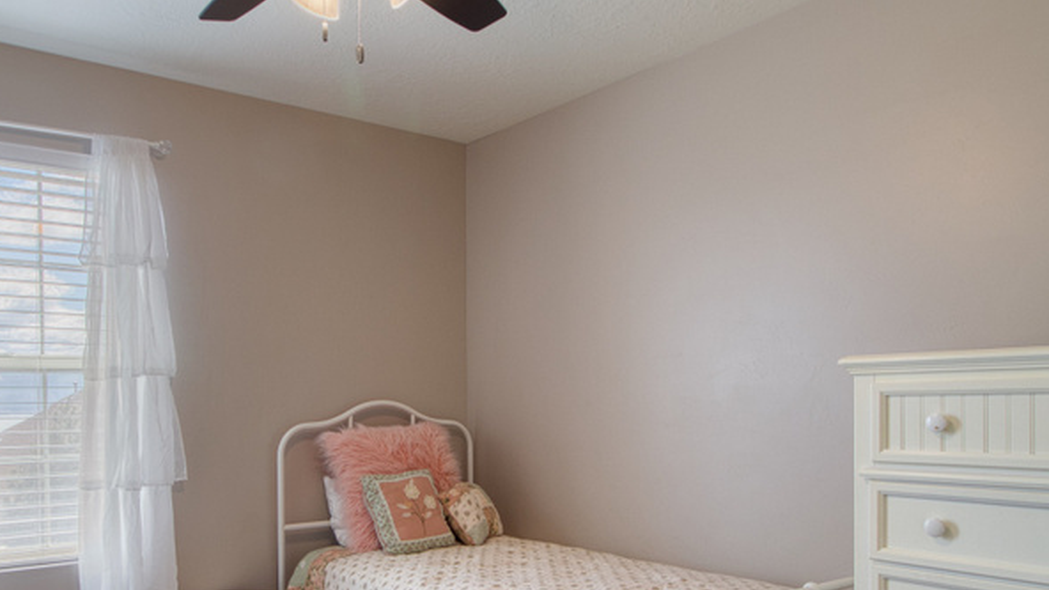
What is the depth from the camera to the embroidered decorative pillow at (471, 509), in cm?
365.0
